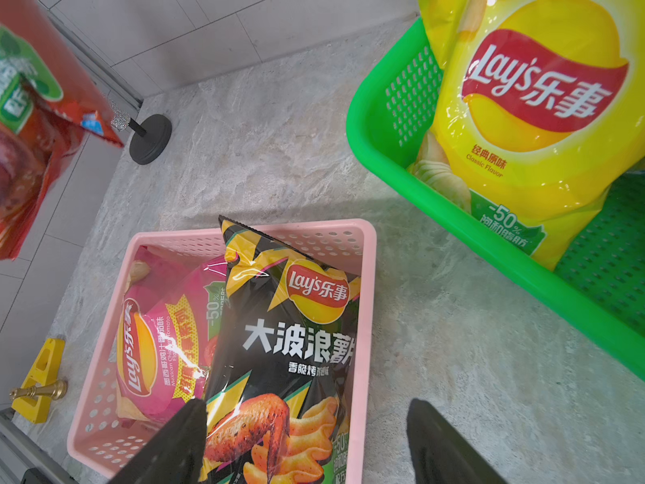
- What is the distance between the camera and the spot at column 503, row 299?
- roughly 10.2 inches
- Depth check: which is nearer the camera, the spot at column 288, row 366 or the spot at column 428, row 77?
- the spot at column 288, row 366
- Could you check if the spot at column 184, row 198 is closer to the camera than 30 inches?
- yes
- Tell me the distance from the viewpoint to the spot at column 388, row 120.
- roughly 11.7 inches
- Now find how far the spot at column 503, row 299 is from the spot at column 184, row 198.
- roughly 19.8 inches
- Say the depth of the spot at column 340, row 218.
- roughly 13.8 inches
- How long would a straight line from the spot at column 388, row 120 to the spot at column 340, row 218 be?
- roughly 4.6 inches
